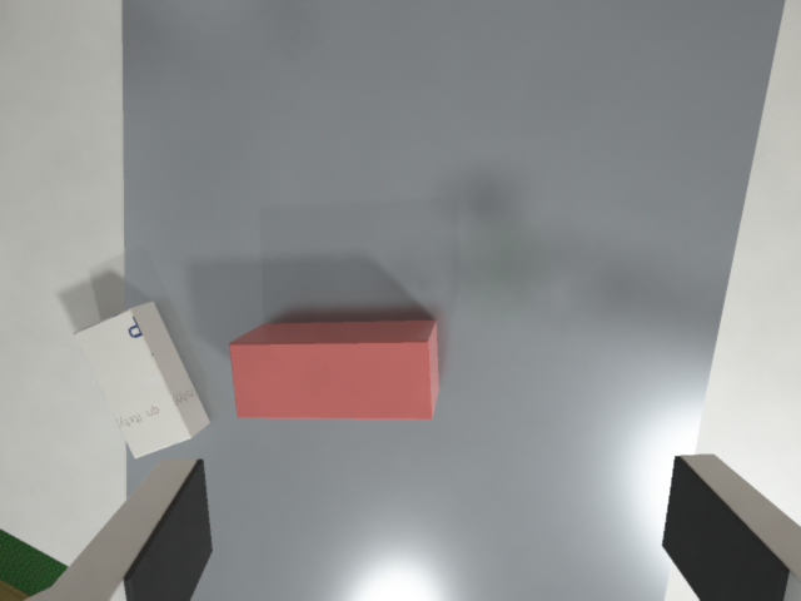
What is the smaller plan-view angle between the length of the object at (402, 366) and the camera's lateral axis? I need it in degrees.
3°
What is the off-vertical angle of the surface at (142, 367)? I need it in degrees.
90°
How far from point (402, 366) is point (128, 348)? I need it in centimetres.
14.0 centimetres
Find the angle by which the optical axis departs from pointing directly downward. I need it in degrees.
13°
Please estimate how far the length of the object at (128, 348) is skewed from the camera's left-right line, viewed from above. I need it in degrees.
67°
